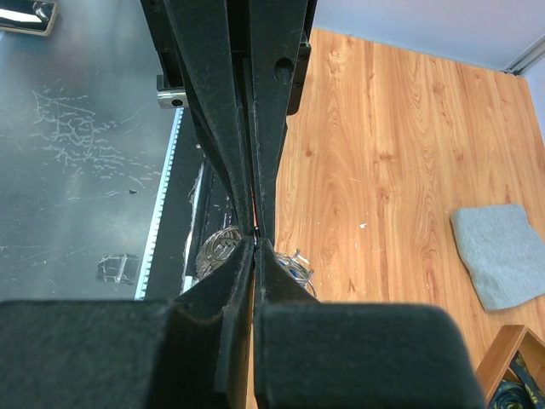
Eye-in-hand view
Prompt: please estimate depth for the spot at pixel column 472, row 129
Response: 76.7 centimetres

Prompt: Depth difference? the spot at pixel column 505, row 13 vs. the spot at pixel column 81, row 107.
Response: 18.0 centimetres

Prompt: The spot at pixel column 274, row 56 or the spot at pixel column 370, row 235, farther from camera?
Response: The spot at pixel column 370, row 235

